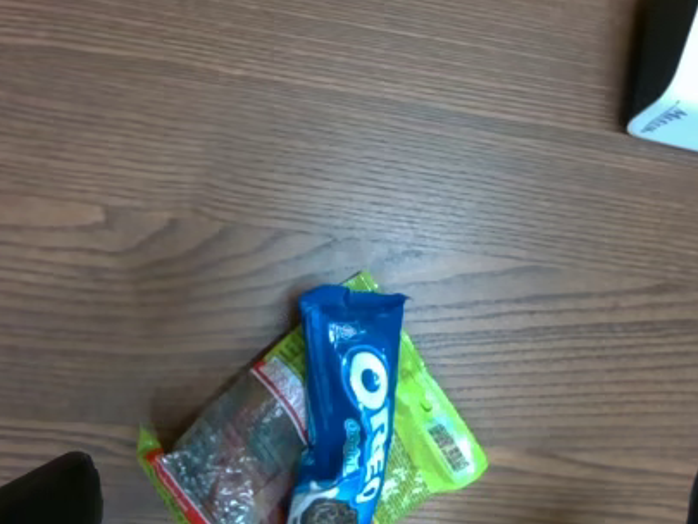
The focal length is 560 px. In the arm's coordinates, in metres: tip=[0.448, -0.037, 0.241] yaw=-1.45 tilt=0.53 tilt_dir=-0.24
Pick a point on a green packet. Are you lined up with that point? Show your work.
Green packet: at (221, 481)
Where the gripper would land: (308, 365)
Gap right in the picture ≈ -0.044 m
Gap up in the picture ≈ -0.062 m
Picture right, in the arm's axes = (cos(yaw), sin(yaw)) = (cos(-1.45), sin(-1.45)) = (0.121, -0.993)
Picture up, in the arm's axes = (-sin(yaw), cos(yaw)) = (0.993, 0.121)
Move = gap right × picture right + gap up × picture up = -0.044 × (0.121, -0.993) + (-0.062) × (0.993, 0.121) = (-0.067, 0.036) m
Target = tip + move = (0.448, -0.037) + (-0.067, 0.036) = (0.381, -0.001) m
Length of the move = √((-0.067)² + 0.036²) = 0.076 m
Lined up (within 0.02 m)? 0.076 ≥ 0.02, so no
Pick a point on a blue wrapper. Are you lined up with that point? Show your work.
Blue wrapper: at (352, 319)
Where the gripper would land: (308, 365)
Gap right in the picture ≈ 0.021 m
Gap up in the picture ≈ 0.024 m
Picture right, in the arm's axes = (cos(yaw), sin(yaw)) = (cos(-1.45), sin(-1.45)) = (0.121, -0.993)
Picture up, in the arm's axes = (-sin(yaw), cos(yaw)) = (0.993, 0.121)
Move = gap right × picture right + gap up × picture up = 0.021 × (0.121, -0.993) + 0.024 × (0.993, 0.121) = (0.026, -0.018) m
Target = tip + move = (0.448, -0.037) + (0.026, -0.018) = (0.474, -0.055) m
Length of the move = √(0.026² + (-0.018)²) = 0.032 m
Lined up (within 0.02 m)? 0.032 ≥ 0.02, so no
